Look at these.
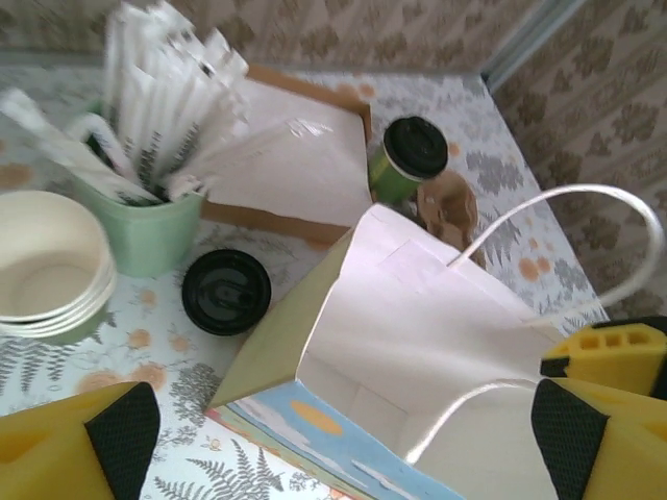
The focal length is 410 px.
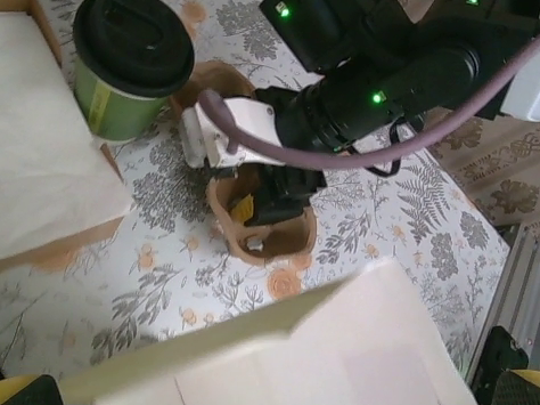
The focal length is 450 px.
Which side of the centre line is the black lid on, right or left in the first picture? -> Left
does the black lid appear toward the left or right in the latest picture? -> Left
